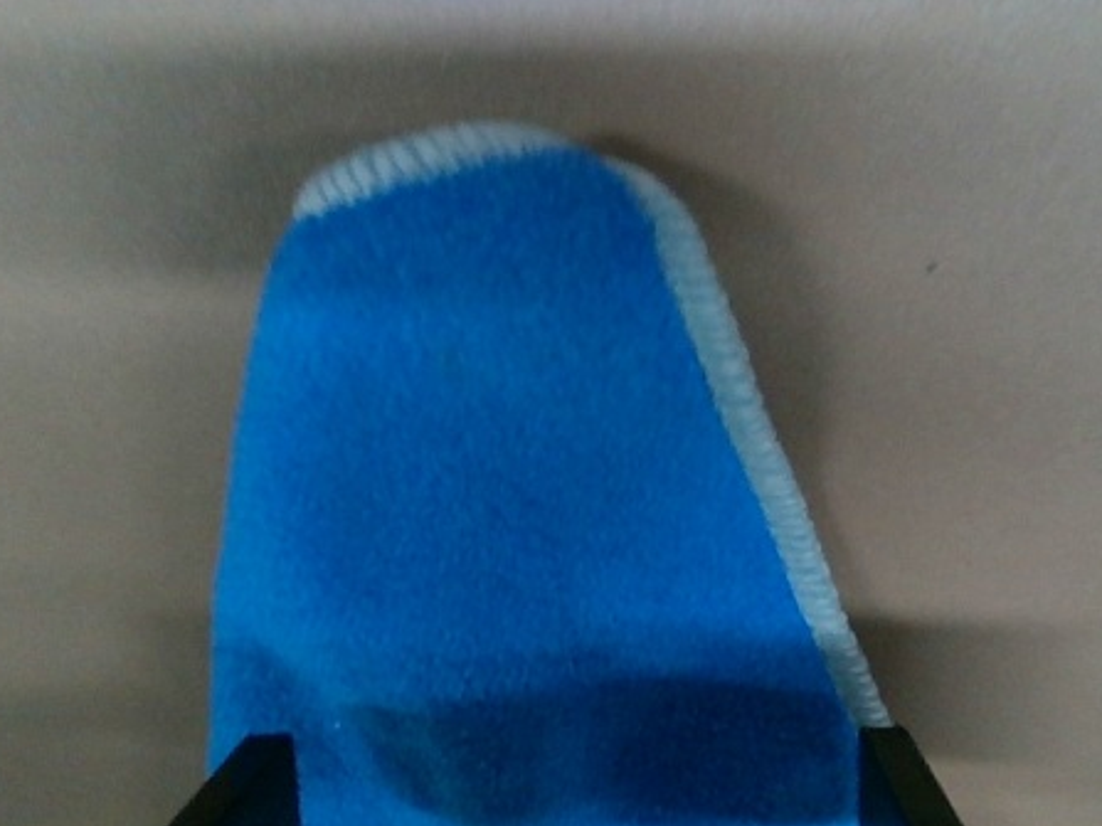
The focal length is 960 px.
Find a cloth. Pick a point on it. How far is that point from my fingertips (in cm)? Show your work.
Where the fingertips would meet: at (581, 743), depth ≈ 16.4 cm
Cloth: at (489, 617), depth ≈ 14.2 cm
Ahead = object depth - fingertip depth = 14.2 - 16.4 = -2.2 cm
Right of the fingertips ≈ -1.2 cm
Down from the fingertips ≈ -2.7 cm
Straight-line distance = sqrt(ahead^2 + right^2 + down^2) = sqrt((-2.2)^2 + (-1.2)^2 + (-2.7)^2) = 3.7 cm
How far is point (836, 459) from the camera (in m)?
0.15
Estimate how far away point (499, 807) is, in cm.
15.2
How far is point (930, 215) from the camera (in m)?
0.13
